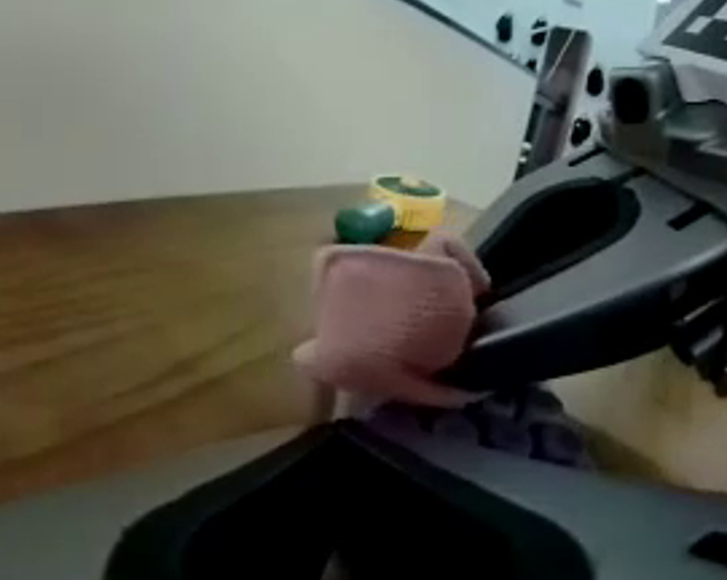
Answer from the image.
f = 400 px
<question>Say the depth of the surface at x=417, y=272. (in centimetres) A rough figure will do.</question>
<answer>11 centimeters, roughly.</answer>
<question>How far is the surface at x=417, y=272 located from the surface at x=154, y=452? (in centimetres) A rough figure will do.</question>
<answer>Roughly 11 centimeters.</answer>
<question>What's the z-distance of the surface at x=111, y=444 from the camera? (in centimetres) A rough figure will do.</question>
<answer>I'd estimate 13 centimeters.</answer>
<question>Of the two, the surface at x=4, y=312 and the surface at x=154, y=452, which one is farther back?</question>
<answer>I'd go with the surface at x=4, y=312.</answer>
